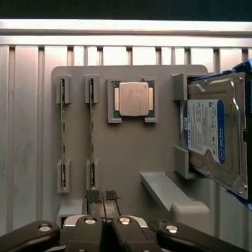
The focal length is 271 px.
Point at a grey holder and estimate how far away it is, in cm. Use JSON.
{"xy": [133, 163], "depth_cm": 35.6}
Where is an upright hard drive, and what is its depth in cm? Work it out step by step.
Location: (216, 136)
Endpoints: (228, 73), (228, 189)
Apparent size = 189 - 73 = 116 px
True size ≈ 10.2 cm
Distance = focal length · true size / apparent size = 271 · 10.2 / 116 = 23.8 cm
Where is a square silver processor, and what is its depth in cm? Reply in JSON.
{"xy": [133, 97], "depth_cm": 34.4}
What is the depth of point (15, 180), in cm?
36.3
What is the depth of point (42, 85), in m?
0.369
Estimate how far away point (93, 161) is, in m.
0.344
